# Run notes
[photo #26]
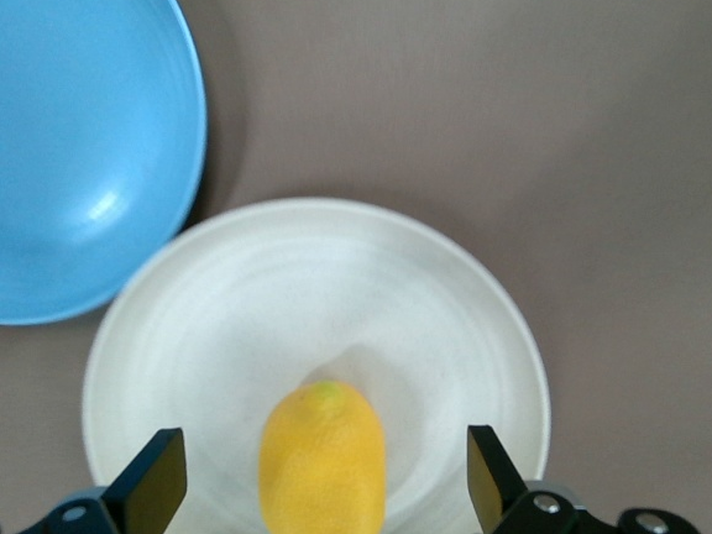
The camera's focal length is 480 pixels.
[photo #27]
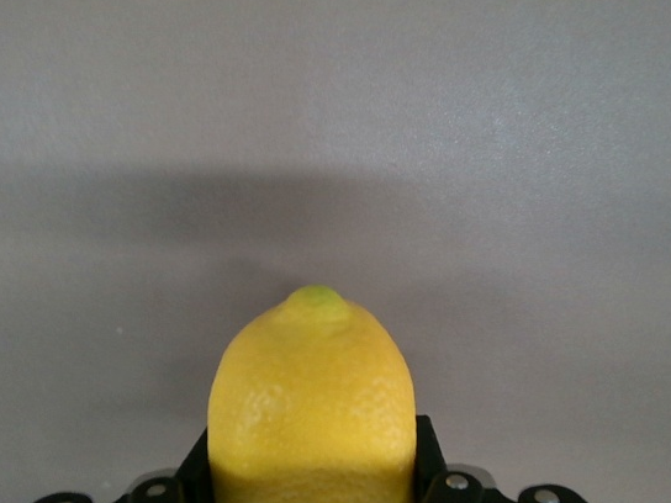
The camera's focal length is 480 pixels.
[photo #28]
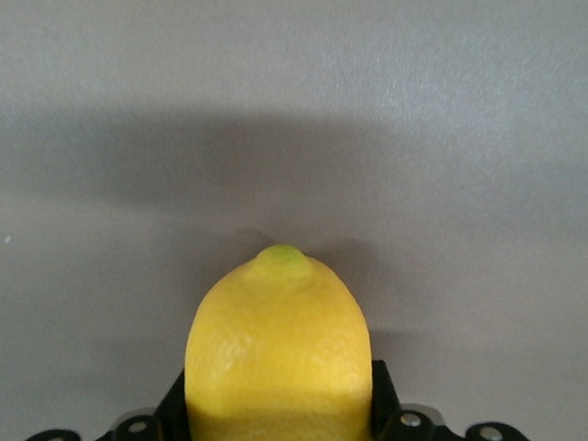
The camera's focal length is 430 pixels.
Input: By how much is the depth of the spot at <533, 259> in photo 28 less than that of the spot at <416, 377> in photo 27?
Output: 6.3 cm.
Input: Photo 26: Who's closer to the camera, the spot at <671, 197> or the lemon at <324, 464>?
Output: The lemon at <324, 464>.
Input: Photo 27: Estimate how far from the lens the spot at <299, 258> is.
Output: 21.0 cm.
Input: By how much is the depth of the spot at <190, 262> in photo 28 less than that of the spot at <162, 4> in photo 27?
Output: 3.0 cm.
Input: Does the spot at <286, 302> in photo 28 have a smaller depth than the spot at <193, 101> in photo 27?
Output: Yes.
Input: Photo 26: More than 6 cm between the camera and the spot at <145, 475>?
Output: Yes.
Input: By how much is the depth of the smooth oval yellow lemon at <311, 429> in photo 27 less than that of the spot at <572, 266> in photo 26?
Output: 13.5 cm.
